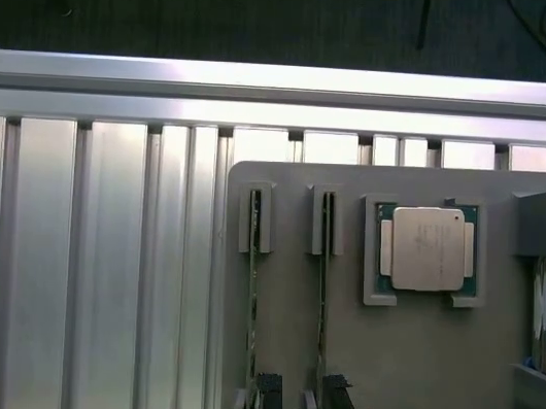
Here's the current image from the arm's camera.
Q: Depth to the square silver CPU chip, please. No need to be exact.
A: It's 0.21 m away.
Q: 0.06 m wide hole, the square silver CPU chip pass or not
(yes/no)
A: yes
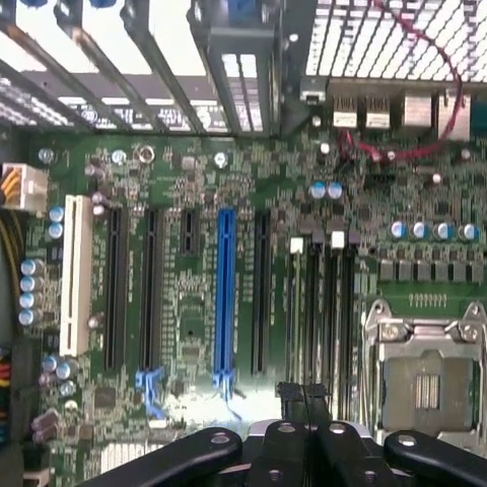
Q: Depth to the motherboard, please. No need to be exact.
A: It's 0.23 m away.
